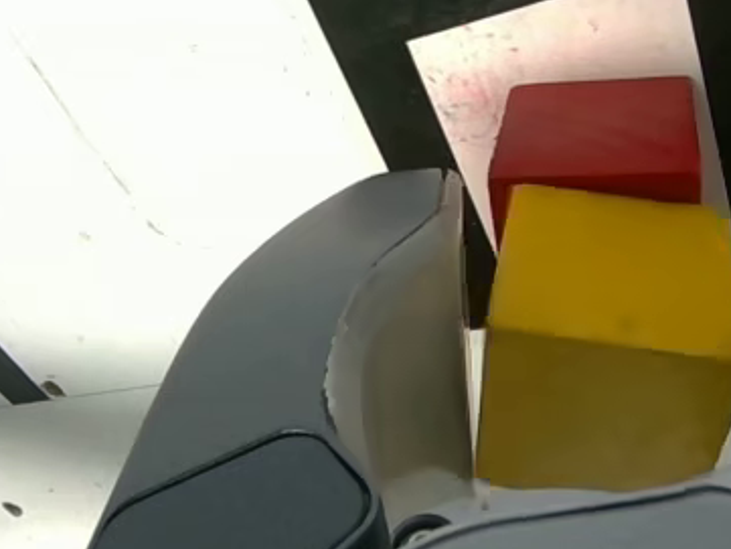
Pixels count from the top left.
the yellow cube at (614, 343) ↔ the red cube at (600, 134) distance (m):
0.056
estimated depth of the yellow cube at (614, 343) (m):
0.114
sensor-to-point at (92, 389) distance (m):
0.299
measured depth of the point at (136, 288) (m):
0.257
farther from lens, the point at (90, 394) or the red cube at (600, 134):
point at (90, 394)
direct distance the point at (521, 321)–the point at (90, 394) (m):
0.224
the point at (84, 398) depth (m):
0.305
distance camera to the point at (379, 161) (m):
0.202
